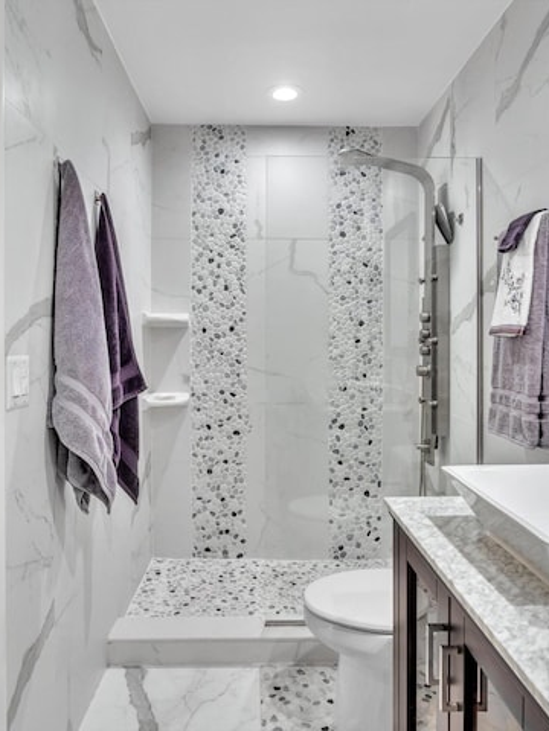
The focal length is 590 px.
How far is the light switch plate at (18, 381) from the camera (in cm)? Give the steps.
Opposite edges: (18, 354), (18, 406)
Actual size ≈ 12.7 cm
Size in the image = 406 - 354 = 52 px
Distance from the camera = focal length × actual size / size in the image = 590 × 12.7 / 52 = 144.1 cm
